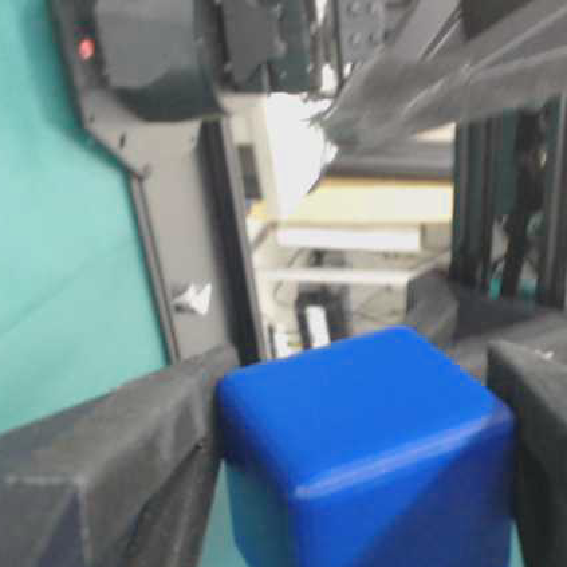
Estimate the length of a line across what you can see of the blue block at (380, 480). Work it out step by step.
Actual size ≈ 4.6 cm
Opposite edges: (231, 497), (509, 466)
Apparent size = √((509 - 231)² + (497 - 466)²) = 280 px
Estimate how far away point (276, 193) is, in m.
0.965
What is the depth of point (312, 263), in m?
2.029
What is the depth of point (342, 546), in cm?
12.6
